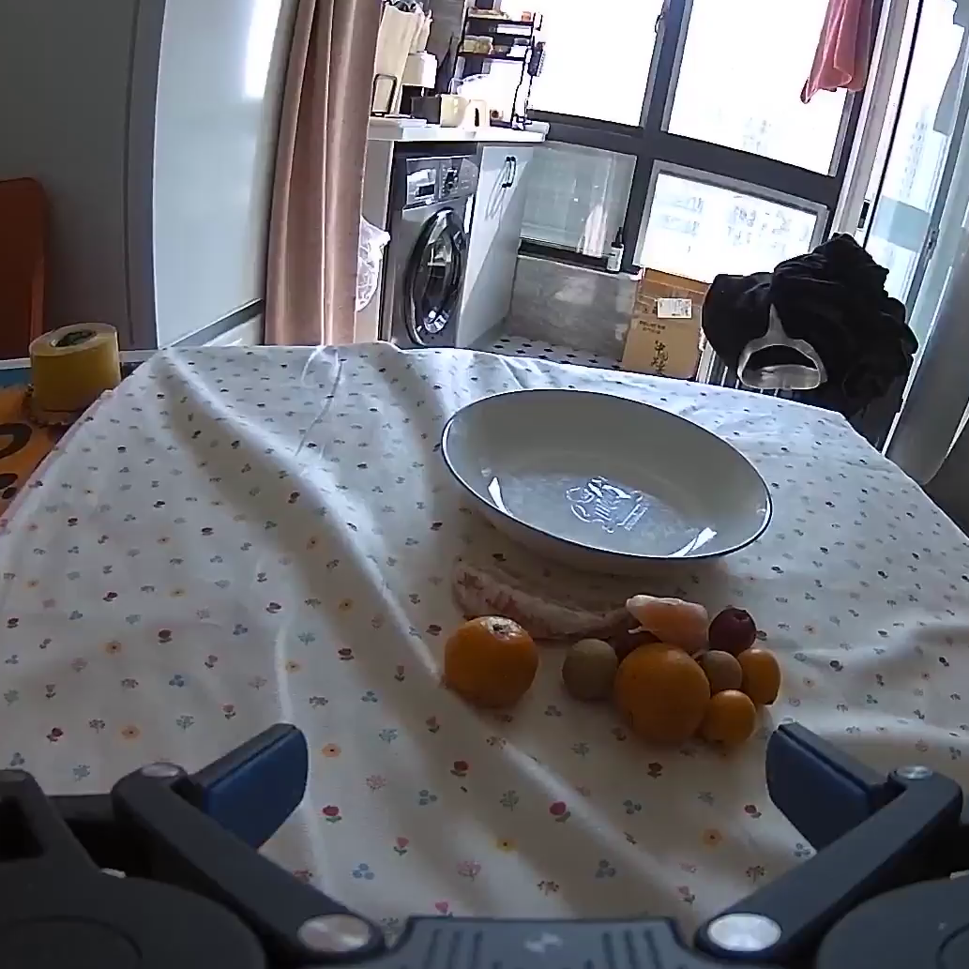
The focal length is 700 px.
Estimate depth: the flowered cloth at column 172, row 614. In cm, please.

30.3 cm

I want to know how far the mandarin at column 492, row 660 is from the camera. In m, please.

0.287 m

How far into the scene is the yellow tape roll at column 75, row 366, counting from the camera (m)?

0.447 m

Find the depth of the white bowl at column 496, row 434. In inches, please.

18.1 in

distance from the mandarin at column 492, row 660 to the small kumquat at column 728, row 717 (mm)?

106 mm

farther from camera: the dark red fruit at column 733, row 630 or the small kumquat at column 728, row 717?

The dark red fruit

